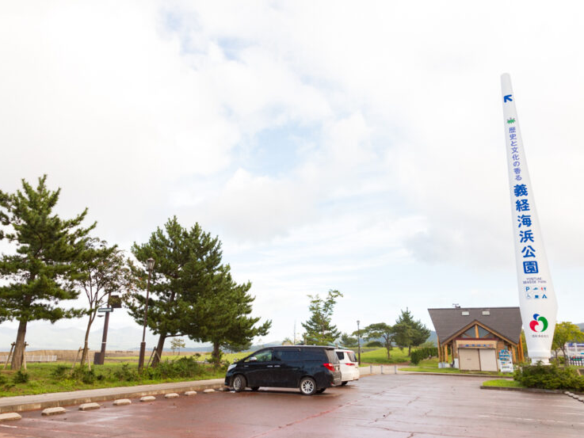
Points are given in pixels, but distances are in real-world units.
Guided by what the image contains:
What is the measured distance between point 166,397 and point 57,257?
8.42 meters

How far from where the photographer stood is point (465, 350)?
40.8m

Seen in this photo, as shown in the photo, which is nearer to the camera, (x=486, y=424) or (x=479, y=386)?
(x=486, y=424)

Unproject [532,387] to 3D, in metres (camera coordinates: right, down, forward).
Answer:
(11.39, 8.02, 19.34)

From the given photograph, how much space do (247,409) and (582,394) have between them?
15545mm

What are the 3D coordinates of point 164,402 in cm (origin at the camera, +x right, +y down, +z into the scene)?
(-395, 569, 1247)

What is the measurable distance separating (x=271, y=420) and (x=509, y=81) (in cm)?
2694

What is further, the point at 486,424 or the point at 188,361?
the point at 188,361

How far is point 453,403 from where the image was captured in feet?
44.6

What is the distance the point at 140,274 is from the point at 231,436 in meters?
18.5

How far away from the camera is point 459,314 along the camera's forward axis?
4826cm

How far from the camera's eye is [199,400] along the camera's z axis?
1320cm

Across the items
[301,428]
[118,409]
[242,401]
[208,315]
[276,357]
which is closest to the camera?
[301,428]

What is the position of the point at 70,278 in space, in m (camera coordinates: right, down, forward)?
(-9.86, 2.66, 17.93)

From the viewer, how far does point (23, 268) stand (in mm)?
16930

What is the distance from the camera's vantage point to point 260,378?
50.7 ft

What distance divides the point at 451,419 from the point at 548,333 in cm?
1643

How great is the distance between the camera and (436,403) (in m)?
13.5

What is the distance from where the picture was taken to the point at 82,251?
60.9 feet

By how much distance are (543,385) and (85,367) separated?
20271 mm

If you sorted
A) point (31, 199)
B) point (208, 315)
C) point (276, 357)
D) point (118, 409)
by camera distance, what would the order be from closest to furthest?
point (118, 409) < point (276, 357) < point (31, 199) < point (208, 315)

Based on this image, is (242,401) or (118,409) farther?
(242,401)

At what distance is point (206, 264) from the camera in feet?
82.1
